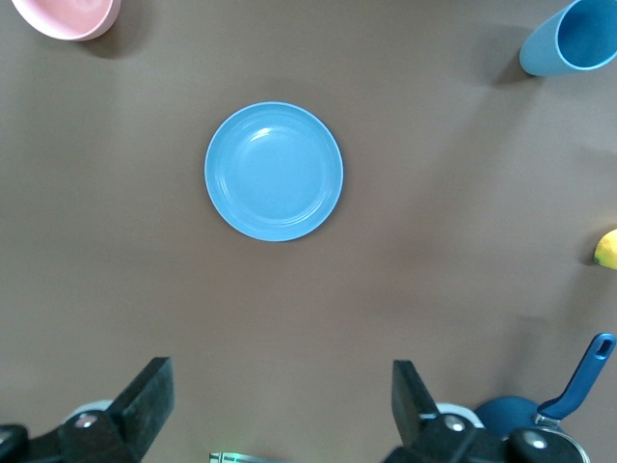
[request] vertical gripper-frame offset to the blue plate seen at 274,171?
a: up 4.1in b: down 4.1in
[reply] a
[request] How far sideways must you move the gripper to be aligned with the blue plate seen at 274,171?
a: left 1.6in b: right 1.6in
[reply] a
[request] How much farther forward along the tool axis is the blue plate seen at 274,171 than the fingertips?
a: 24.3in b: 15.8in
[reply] b
